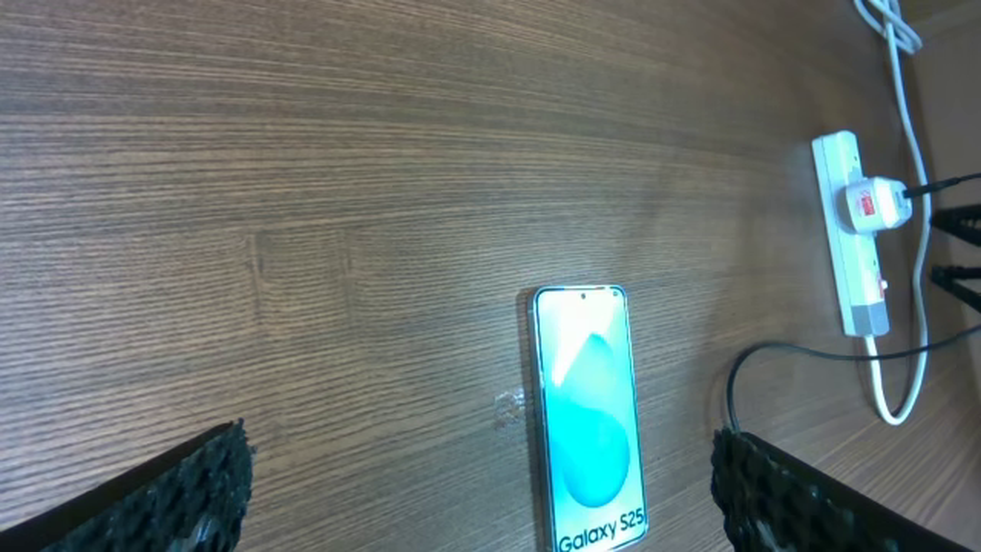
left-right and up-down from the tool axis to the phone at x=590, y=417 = Right 55mm, down 116mm.
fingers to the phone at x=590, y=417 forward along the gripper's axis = 139mm.
